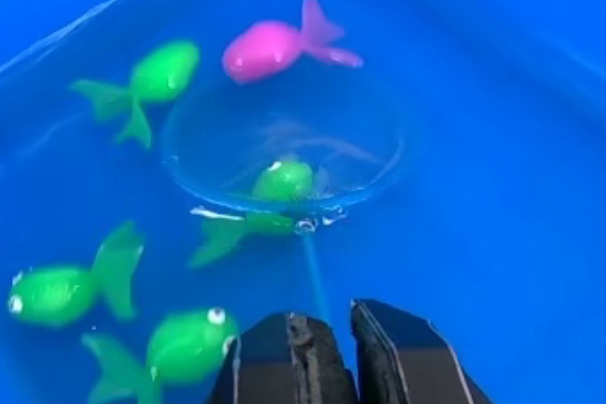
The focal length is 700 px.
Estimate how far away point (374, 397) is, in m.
0.072
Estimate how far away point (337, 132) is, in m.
0.197
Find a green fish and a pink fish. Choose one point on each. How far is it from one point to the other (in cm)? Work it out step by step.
Green fish: pixel (163, 75), depth ≈ 21.3 cm
Pink fish: pixel (270, 45), depth ≈ 20.7 cm
Gap across the image ≈ 3.4 cm
Depth gap = 21.3 − 20.7 = 0.6 cm
Straight-line distance = √(gap across the image² + depth gap²) = √(3.4² + 0.6²) = 3.5 cm
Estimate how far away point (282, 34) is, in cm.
20.9
